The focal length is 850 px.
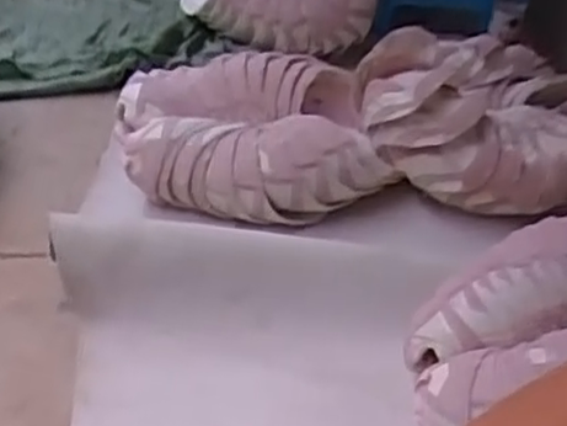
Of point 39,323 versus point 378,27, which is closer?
point 39,323

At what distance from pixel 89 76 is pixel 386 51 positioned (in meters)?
0.623

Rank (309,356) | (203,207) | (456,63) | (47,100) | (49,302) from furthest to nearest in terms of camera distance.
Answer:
(47,100) → (456,63) → (203,207) → (49,302) → (309,356)

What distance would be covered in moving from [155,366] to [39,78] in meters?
0.827

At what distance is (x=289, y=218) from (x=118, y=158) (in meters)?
0.281

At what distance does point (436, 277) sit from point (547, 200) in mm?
304

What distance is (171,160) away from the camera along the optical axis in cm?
131.5

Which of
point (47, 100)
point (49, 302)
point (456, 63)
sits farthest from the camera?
point (47, 100)

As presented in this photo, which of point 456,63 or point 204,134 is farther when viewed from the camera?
point 456,63

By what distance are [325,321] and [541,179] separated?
448mm

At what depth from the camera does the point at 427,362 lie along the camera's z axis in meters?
0.982

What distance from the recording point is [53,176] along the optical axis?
146.8 cm

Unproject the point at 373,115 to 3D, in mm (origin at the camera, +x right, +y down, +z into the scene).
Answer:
(143, -155, 1343)

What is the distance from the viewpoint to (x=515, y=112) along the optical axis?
4.450ft

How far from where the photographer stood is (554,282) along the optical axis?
38.43 inches

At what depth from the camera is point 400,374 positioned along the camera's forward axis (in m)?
1.034

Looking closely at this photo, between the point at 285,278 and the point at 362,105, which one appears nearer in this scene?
the point at 285,278

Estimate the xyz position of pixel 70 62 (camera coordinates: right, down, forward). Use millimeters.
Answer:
(-420, -298, 1732)

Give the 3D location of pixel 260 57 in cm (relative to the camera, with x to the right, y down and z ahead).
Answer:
(-3.7, -25.7, 141.9)

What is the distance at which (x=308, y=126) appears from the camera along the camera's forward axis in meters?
1.300

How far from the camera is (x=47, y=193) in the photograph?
4.695 ft

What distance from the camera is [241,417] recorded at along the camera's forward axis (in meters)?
1.001

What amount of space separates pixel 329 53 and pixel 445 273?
720mm
